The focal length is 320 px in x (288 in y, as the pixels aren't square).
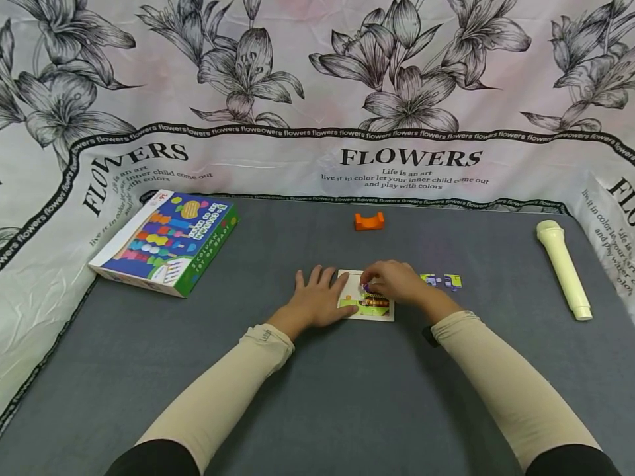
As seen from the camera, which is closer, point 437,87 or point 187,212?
point 437,87

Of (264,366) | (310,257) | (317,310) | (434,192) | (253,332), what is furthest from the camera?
(434,192)

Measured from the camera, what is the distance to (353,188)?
756 millimetres

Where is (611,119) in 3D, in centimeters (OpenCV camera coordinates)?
(56.9, -25.4, 56.5)

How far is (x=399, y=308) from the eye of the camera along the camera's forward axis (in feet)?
1.895

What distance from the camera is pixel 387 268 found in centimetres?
53.0

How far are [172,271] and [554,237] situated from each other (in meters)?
0.743

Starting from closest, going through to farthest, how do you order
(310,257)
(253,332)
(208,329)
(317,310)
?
(253,332) < (317,310) < (208,329) < (310,257)

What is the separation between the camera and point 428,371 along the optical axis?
50.3 cm

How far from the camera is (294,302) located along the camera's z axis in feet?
1.738

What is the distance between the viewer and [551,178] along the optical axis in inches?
27.69

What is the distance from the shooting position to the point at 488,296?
1.891 ft

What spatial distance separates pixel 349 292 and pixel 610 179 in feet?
1.982

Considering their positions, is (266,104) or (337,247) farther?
(337,247)

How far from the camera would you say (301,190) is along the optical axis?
77.4 cm

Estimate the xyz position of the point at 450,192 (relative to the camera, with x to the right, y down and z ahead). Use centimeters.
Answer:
(32.0, -12.1, 74.1)

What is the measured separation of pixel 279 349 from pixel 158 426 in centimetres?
14.8

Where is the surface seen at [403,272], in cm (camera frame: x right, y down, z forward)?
(14.2, 6.4, 51.5)

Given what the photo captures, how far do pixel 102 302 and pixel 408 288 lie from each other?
0.546m

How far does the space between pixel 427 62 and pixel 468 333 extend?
467 millimetres

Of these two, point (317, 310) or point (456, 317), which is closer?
point (456, 317)

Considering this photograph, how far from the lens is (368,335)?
55.2 centimetres

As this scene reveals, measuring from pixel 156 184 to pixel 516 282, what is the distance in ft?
2.661
